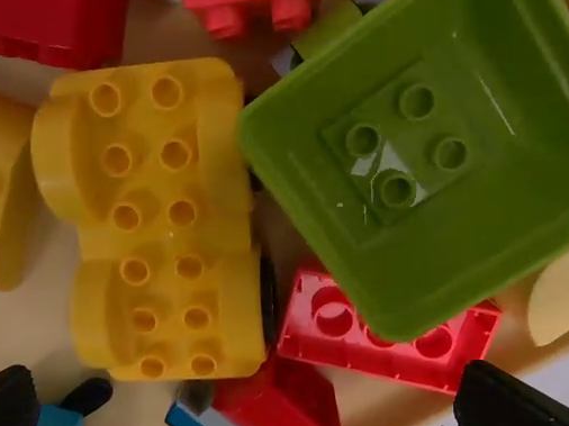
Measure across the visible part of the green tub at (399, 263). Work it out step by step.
Actual size ≈ 6.5 cm
Edges: (365, 16), (526, 273)
Size in pixels = √((526 − 365)² + (273 − 16)²) = 303 px
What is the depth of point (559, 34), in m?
0.086
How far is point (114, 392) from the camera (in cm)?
17.1
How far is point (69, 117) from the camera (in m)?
0.112
